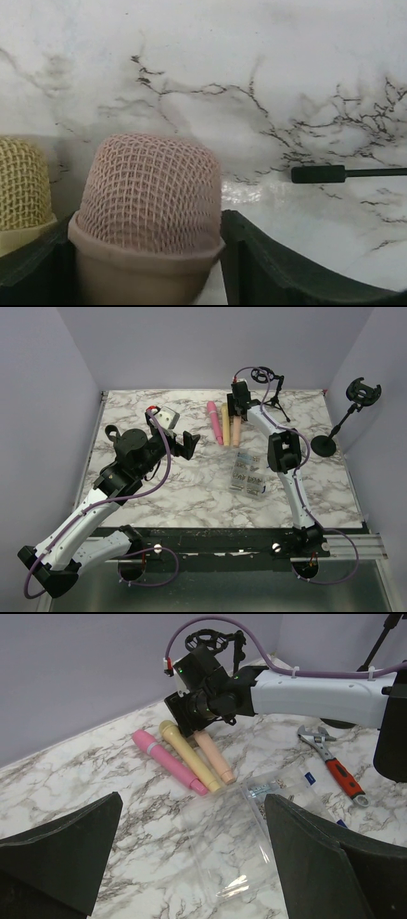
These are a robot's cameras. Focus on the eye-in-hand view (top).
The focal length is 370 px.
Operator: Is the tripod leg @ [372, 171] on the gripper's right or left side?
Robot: Right.
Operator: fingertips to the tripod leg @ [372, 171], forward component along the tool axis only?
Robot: ~0.028 metres.
